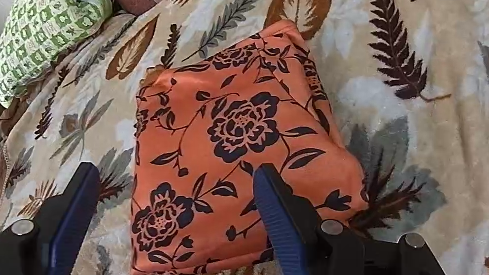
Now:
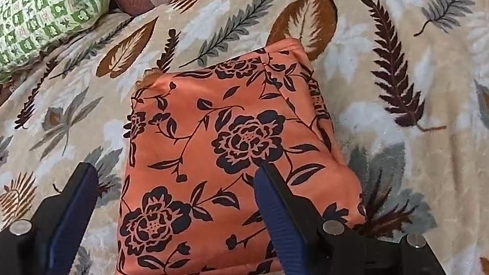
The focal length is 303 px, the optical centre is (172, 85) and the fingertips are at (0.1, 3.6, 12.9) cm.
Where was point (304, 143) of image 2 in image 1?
[301, 125]
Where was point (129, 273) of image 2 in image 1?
[142, 269]
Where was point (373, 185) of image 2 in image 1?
[375, 165]
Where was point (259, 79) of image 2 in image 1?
[254, 65]
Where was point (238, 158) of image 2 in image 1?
[235, 145]
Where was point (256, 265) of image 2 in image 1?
[259, 254]
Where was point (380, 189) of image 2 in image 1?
[382, 169]
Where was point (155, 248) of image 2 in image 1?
[162, 243]
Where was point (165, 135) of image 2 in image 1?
[164, 128]
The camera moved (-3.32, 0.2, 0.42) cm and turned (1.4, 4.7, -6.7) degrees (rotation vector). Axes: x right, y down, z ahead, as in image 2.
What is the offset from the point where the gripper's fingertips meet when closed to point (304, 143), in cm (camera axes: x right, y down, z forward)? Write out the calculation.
In image 1: (301, 125)
Lens distortion: too large to triangulate
Depth by eye: about 24.8 cm
Right of the camera: about 11.8 cm
Down from the camera: about 5.1 cm
Offset = (right, down, depth) - fingertips = (11.8, 5.1, 24.8) - (0.1, 3.6, 12.9) = (11.7, 1.5, 11.9) cm
Between the fingers? no
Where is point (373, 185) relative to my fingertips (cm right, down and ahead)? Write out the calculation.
In image 1: (375, 165)
Lens distortion: too large to triangulate
Depth by eye: about 21.6 cm
Right of the camera: about 17.9 cm
Down from the camera: about 8.9 cm
Offset = (right, down, depth) - fingertips = (17.9, 8.9, 21.6) - (0.1, 3.6, 12.9) = (17.8, 5.3, 8.7) cm
Between the fingers? no
